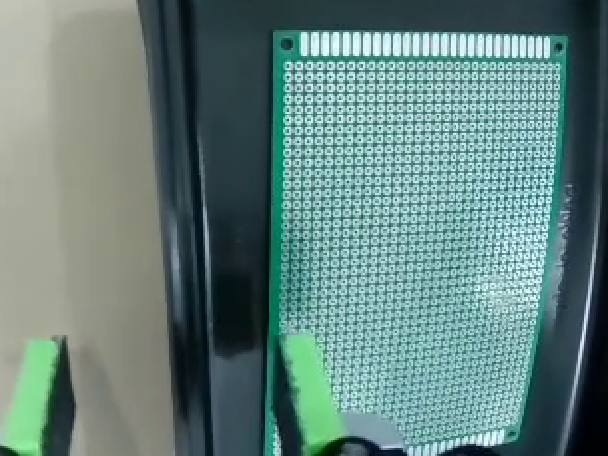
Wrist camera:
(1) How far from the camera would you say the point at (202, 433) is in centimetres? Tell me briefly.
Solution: That's 14.3 centimeters.
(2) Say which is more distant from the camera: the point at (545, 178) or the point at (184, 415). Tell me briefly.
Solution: The point at (545, 178) is more distant.
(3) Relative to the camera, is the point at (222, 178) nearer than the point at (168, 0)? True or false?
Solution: false
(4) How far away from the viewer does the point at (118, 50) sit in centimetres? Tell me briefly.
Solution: It's about 14.9 centimeters away.
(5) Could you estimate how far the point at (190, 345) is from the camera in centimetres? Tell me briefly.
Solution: 13.9 centimeters, roughly.
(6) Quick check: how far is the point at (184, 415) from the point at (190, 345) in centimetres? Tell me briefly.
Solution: That's roughly 1.5 centimeters.
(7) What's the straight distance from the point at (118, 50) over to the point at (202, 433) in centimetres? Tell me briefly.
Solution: roughly 8.4 centimeters
